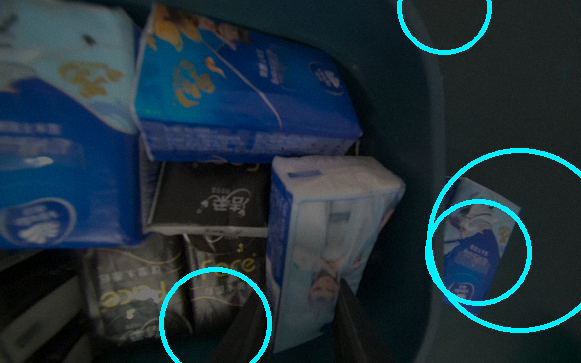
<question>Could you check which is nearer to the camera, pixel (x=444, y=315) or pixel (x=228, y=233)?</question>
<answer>Pixel (x=228, y=233).</answer>
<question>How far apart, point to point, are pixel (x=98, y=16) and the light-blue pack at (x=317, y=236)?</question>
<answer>10.0 centimetres.</answer>
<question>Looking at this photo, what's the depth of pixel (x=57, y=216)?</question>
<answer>6.3 centimetres.</answer>
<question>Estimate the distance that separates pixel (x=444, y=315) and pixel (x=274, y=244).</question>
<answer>17.3 centimetres.</answer>
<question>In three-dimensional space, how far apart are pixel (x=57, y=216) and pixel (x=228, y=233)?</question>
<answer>5.2 centimetres.</answer>
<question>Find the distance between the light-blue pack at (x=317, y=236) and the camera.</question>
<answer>7.3 centimetres.</answer>
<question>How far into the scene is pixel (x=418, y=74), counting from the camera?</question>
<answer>7.6 centimetres.</answer>
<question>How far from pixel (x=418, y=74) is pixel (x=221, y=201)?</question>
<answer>8.7 centimetres.</answer>
